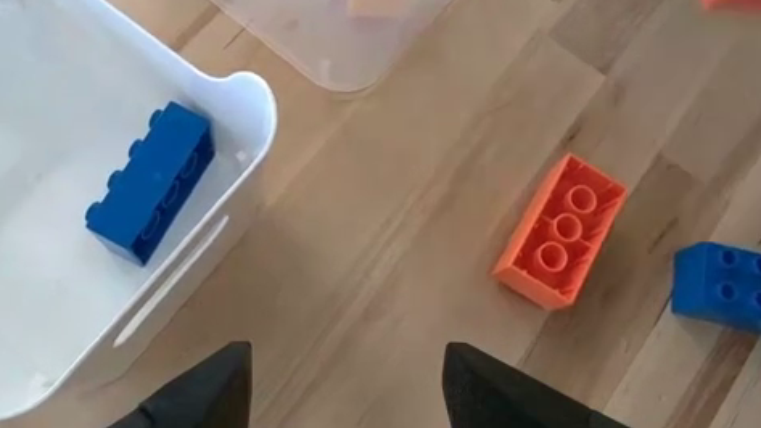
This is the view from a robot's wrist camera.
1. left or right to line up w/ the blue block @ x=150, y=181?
left
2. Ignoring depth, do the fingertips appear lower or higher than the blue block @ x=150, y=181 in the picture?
lower
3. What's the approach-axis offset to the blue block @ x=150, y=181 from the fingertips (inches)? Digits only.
5
